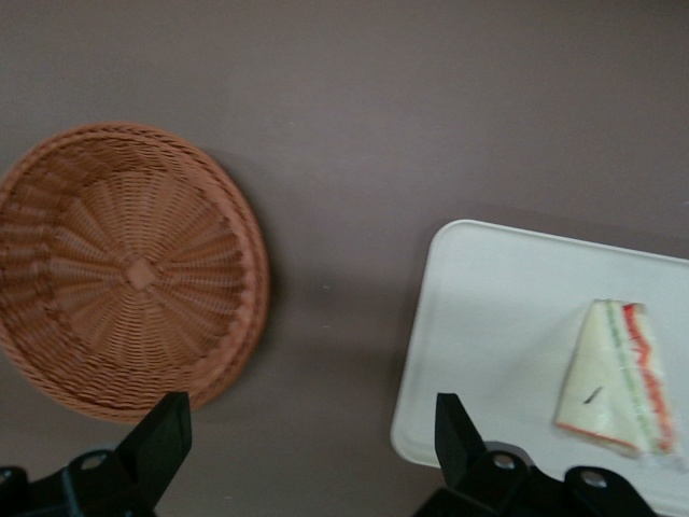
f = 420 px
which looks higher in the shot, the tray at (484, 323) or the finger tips The tray at (484, 323).
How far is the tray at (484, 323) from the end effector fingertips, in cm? Roughly 31.0 cm.
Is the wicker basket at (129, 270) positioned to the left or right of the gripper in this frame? Left.
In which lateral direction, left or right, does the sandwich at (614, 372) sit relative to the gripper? Right.
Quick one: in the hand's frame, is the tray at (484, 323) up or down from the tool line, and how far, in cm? Down 5.4 cm.
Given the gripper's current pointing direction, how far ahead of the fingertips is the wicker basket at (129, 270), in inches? Roughly 11.0 in.
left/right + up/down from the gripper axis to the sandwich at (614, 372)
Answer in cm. Right 28.7 cm, down 10.1 cm.
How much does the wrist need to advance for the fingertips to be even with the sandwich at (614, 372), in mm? Roughly 247 mm.
